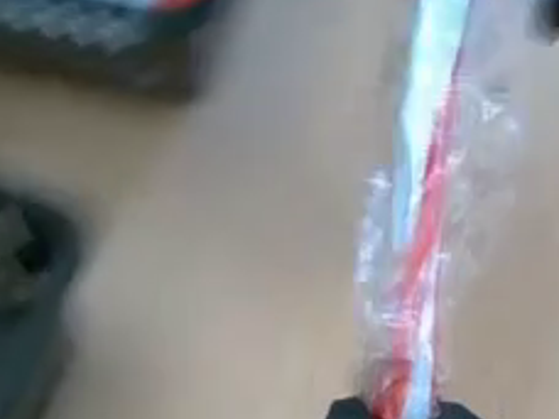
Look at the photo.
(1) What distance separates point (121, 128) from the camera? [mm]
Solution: Approx. 203mm.
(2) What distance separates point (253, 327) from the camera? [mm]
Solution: Approx. 180mm.
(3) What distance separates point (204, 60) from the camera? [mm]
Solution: Approx. 193mm.
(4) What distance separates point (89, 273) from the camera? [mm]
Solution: Approx. 187mm.
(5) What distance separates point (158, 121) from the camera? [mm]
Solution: Approx. 203mm.
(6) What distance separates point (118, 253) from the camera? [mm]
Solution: Approx. 189mm.
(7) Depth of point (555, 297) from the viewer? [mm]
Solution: Approx. 179mm.
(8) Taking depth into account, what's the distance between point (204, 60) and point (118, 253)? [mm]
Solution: Approx. 50mm.
